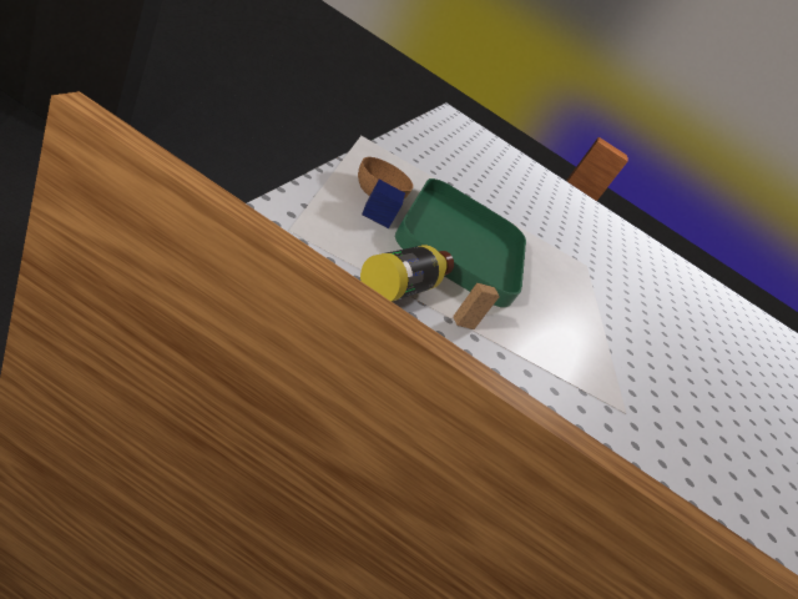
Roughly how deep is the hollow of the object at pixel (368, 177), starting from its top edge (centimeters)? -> 2.7 centimetres
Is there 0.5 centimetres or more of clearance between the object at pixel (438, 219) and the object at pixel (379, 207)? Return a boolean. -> true
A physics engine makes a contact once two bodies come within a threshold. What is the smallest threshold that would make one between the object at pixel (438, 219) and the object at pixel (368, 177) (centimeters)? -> 1.1 centimetres
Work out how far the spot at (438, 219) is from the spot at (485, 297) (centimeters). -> 25.1 centimetres
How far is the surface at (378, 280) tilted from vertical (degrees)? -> 0°
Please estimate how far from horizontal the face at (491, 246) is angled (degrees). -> 0°
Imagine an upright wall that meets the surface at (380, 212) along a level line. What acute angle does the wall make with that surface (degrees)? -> 0°
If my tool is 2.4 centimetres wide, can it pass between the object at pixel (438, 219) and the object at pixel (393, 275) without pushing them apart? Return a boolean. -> false
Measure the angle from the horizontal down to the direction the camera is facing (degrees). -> 31°
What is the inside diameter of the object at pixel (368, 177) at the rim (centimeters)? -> 7.8 centimetres
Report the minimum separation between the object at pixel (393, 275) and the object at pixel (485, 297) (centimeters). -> 3.4 centimetres
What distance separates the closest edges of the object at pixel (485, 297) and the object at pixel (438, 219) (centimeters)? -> 6.6 centimetres
